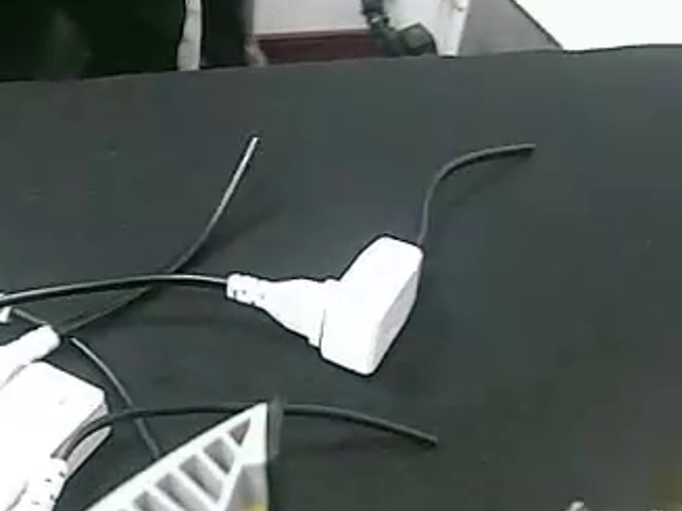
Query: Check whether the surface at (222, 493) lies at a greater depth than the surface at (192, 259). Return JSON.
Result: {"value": false}
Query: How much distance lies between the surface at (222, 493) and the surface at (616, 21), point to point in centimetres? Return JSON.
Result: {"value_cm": 87.6}
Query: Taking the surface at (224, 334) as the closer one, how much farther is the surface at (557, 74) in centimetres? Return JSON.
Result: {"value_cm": 17.1}
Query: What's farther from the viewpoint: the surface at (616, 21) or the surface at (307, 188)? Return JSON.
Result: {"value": "surface at (616, 21)"}
